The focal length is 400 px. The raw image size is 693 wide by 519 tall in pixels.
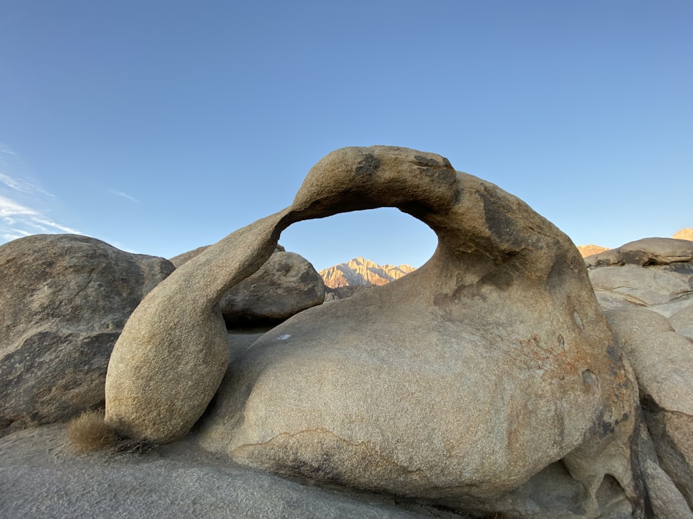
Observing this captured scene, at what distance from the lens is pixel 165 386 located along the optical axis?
2.97m

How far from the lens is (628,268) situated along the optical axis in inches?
372

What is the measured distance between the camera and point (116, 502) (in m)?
2.23

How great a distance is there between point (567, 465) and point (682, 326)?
7.55 feet

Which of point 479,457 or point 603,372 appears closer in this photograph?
point 479,457

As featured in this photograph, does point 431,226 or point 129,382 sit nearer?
point 129,382

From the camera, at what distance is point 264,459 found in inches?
115

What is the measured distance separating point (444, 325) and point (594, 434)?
1469 millimetres

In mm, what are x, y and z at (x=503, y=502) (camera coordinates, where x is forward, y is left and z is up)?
(3209, -1247, -1930)

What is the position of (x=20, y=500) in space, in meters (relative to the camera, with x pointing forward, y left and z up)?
(2.20, 1.78, -1.32)

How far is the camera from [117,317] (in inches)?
146

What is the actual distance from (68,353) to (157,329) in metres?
1.03

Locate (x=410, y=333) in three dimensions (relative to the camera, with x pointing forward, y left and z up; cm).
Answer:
(367, -58, -68)

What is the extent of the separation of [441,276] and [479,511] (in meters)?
2.07

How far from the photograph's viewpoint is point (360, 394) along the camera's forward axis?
2.98 m

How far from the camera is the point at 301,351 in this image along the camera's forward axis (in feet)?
11.5

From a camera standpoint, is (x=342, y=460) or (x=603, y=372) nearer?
(x=342, y=460)

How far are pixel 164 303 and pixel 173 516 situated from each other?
1448mm

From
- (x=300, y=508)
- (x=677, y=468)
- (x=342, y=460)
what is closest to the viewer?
(x=300, y=508)

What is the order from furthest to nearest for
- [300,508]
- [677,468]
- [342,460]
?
[677,468] → [342,460] → [300,508]

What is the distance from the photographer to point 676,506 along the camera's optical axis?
3.21 m

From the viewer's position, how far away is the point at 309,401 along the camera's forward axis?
3006 mm

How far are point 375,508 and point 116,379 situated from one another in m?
2.05
